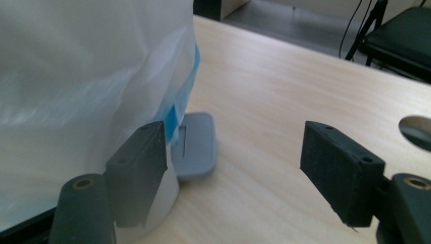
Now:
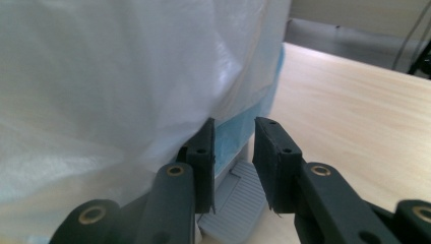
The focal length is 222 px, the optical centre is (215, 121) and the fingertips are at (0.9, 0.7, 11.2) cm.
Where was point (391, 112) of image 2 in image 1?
[311, 92]
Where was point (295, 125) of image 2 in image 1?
[223, 109]
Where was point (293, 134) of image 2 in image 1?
[219, 118]
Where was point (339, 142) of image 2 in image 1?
[260, 124]
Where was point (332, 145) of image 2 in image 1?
[254, 127]
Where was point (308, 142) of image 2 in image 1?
[232, 126]
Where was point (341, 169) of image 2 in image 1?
[259, 149]
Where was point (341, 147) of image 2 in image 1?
[261, 129]
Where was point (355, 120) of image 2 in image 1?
[278, 101]
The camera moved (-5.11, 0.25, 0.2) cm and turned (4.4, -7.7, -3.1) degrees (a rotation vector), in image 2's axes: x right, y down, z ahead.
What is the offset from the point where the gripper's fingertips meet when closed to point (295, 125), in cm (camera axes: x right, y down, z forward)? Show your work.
Same point in image 1: (223, 109)
Lens distortion: small
Without the rotation = (223, 109) rotated by (-4.4, 7.7, 3.1) degrees = (253, 127)
Shift in x = 253 − 295 = -42 px
Pixels from centre = 253 − 215 = 38 px
Depth = (focal length × move right − pixels from centre × move ahead) ÷ shift = (222 × (-5.11) − 38 × 0.2) ÷ (-42) = (-1134.42 − 7.6) ÷ (-42) = -1142.02 ÷ (-42) = 27.2 cm
Right of the camera = (x − centre x) × depth ÷ focal length = (295 − 215) × 27.2 ÷ 222 = 9.8 cm
Down from the camera = (y − centre y) × depth ÷ focal length = (125 − 121) × 27.2 ÷ 222 = 0.5 cm
Offset = (right, down, depth) − fingertips = (9.8, 0.5, 27.2) − (0.9, 0.7, 11.2) = (8.9, -0.2, 16.0) cm
If I closed now, would that point be between the fingertips? no
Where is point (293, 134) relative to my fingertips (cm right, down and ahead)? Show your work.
Same point in image 1: (219, 118)
Lens distortion: small
Without the rotation = (219, 118) rotated by (-4.4, 7.7, 3.1) degrees = (249, 136)
Shift in x = 249 − 293 = -44 px
Pixels from centre = 249 − 215 = 34 px
Depth = (focal length × move right − pixels from centre × move ahead) ÷ shift = (222 × (-5.11) − 34 × 0.2) ÷ (-44) = (-1134.42 − 6.8) ÷ (-44) = -1141.22 ÷ (-44) = 25.9 cm
Right of the camera = (x − centre x) × depth ÷ focal length = (293 − 215) × 25.9 ÷ 222 = 9.1 cm
Down from the camera = (y − centre y) × depth ÷ focal length = (134 − 121) × 25.9 ÷ 222 = 1.5 cm
Offset = (right, down, depth) − fingertips = (9.1, 1.5, 25.9) − (0.9, 0.7, 11.2) = (8.2, 0.8, 14.7) cm
If I closed now, would that point be between the fingertips? no
